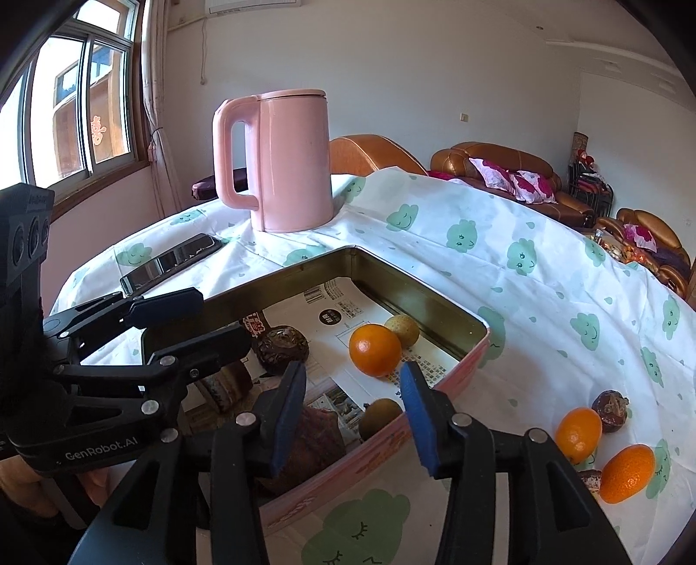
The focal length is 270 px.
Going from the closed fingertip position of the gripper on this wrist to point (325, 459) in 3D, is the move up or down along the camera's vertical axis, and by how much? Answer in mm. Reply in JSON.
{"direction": "down", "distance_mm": 30}

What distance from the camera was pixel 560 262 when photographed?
0.279 m

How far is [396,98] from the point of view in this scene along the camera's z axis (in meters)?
1.941

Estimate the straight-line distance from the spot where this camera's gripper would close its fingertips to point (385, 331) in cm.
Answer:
5.2

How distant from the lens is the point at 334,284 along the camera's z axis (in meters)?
0.256

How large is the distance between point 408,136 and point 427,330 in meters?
2.588

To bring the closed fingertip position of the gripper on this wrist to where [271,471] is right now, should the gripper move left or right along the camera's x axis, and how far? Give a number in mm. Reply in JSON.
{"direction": "left", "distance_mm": 23}

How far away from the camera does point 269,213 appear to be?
36.7 centimetres

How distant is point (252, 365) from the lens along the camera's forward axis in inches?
7.33

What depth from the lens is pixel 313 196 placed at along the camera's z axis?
14.61 inches

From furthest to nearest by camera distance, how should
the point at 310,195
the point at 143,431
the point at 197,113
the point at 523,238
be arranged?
the point at 197,113
the point at 310,195
the point at 523,238
the point at 143,431

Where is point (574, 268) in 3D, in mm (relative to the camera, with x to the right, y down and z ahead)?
(301, -41, 266)

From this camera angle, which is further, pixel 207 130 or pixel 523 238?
pixel 207 130

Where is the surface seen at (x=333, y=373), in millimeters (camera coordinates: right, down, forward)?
(-12, 52, 183)

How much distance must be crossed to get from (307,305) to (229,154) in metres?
0.235

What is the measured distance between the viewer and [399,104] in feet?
6.491

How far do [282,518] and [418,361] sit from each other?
0.463 ft

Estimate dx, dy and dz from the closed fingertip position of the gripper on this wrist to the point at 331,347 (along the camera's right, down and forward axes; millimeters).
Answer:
(-16, 1, 73)

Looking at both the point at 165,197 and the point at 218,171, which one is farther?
the point at 165,197

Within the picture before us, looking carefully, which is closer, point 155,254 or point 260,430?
point 260,430

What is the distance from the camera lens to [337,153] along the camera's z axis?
4.552 feet

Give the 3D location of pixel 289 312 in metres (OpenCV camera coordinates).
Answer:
(-0.054, 0.012, 0.228)

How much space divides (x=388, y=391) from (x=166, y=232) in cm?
40.5

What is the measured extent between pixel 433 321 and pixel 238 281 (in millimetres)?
200

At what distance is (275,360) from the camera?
0.169 meters

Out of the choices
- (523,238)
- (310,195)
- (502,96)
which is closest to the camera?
(523,238)

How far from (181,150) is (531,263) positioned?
2.471 meters
